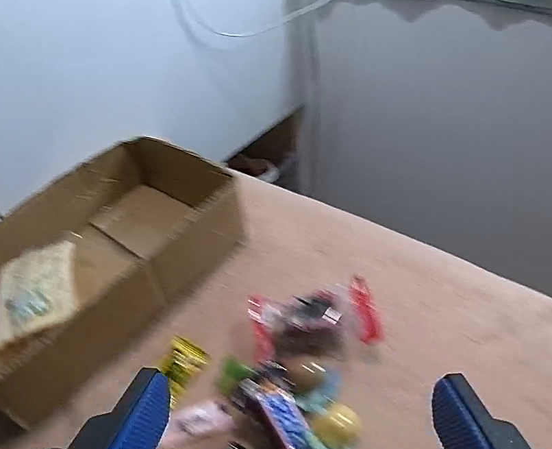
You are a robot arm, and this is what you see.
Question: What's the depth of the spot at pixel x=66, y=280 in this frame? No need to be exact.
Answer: Approx. 0.30 m.

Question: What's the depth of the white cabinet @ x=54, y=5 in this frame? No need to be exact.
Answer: Approx. 0.38 m.

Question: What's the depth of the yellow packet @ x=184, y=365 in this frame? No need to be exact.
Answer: Approx. 0.28 m.

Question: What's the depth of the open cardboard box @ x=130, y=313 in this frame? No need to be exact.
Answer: Approx. 0.29 m.

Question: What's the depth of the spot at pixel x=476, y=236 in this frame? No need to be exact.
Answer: Approx. 0.78 m.

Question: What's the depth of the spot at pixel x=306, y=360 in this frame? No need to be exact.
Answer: Approx. 0.26 m.

